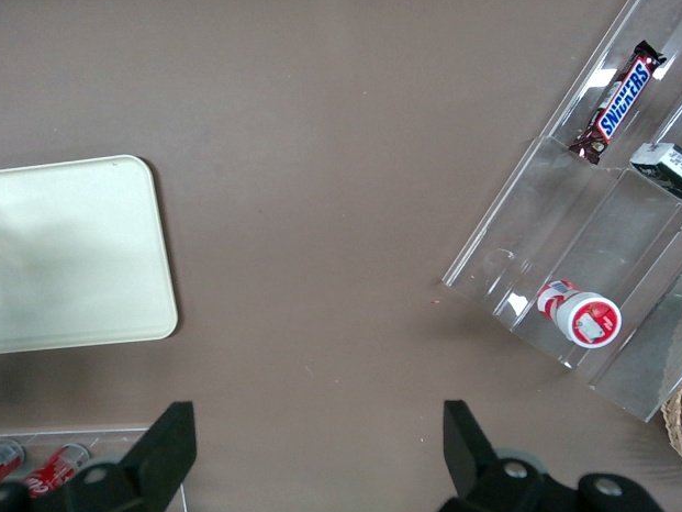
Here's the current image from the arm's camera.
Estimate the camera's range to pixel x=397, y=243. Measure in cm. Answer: Roughly 58.9cm
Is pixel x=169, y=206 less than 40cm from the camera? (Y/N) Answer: N
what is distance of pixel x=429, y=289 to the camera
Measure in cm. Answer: Roughly 59.6cm
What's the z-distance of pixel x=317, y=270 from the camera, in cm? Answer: Roughly 60.4cm
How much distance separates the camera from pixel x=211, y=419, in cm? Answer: Roughly 65.9cm
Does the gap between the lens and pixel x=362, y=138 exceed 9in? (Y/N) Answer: Y
